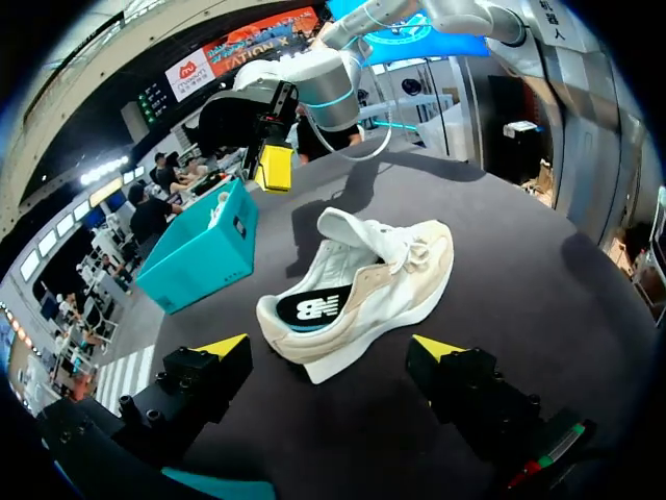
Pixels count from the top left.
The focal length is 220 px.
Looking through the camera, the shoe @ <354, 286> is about 20.3 centimetres away.
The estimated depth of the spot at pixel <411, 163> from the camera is 61.2 centimetres.
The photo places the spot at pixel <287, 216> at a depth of 61.3 centimetres.
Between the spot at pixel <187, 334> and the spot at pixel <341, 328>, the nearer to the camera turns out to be the spot at pixel <341, 328>.
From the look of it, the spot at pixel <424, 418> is 17.0 centimetres from the camera.
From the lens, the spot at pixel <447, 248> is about 26.5 centimetres away.
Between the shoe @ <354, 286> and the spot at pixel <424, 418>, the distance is 16.5 centimetres.
